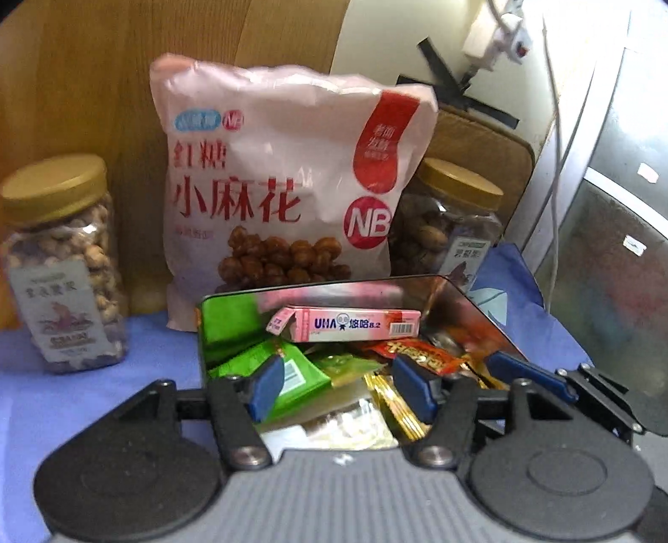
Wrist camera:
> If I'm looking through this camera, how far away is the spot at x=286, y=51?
22.1 cm
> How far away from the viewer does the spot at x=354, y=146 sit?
24.1 cm
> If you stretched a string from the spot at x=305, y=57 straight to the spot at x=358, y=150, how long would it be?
10.3 cm
